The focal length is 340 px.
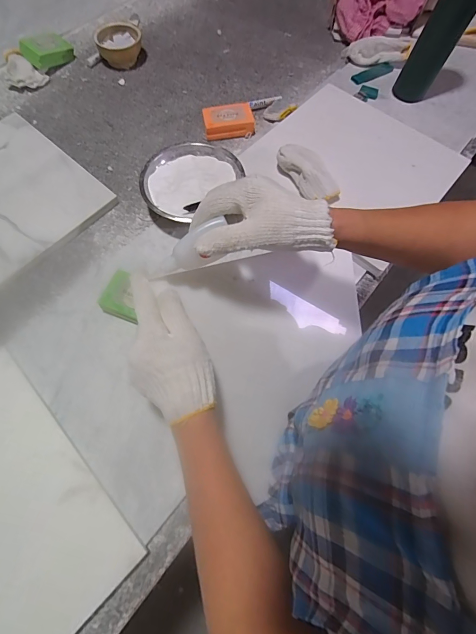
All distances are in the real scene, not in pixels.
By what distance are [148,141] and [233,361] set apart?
466 mm

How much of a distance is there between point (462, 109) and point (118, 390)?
818mm

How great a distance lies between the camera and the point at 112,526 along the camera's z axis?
1.310 ft

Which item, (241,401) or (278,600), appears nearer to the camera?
(278,600)

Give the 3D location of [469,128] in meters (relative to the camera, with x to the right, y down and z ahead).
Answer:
(0.442, -0.372, 0.665)

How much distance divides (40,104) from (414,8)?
820 millimetres

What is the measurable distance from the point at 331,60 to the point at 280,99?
0.202 meters

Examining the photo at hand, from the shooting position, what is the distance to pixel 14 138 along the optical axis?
0.556m

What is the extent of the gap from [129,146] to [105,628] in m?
0.673

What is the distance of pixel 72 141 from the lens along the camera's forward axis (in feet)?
1.927

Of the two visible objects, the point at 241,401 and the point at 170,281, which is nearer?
the point at 170,281

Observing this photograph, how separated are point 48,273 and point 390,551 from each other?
20.09 inches

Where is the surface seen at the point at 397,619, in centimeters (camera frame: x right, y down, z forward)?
(6.3, 12.1, 16.7)

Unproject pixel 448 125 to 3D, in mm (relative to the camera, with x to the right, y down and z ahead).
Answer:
(402, -376, 660)

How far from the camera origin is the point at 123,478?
41.8 cm

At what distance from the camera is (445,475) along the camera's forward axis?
0.170 m

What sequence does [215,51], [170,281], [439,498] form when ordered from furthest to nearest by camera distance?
[215,51] > [170,281] > [439,498]

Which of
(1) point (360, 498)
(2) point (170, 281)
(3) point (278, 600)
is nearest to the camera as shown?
(1) point (360, 498)

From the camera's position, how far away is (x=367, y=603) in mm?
180

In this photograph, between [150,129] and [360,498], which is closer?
[360,498]

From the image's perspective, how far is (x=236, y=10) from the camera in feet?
2.496

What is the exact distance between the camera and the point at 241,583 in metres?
0.273

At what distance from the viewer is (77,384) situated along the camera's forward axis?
17.50 inches
